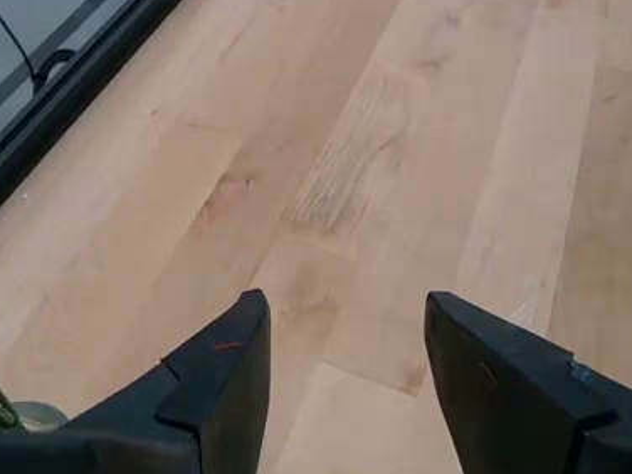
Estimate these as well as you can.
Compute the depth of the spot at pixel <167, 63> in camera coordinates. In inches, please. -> 14.9 inches
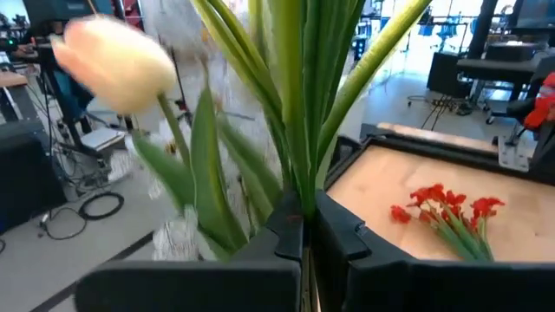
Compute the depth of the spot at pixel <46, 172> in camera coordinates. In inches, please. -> 77.2 inches
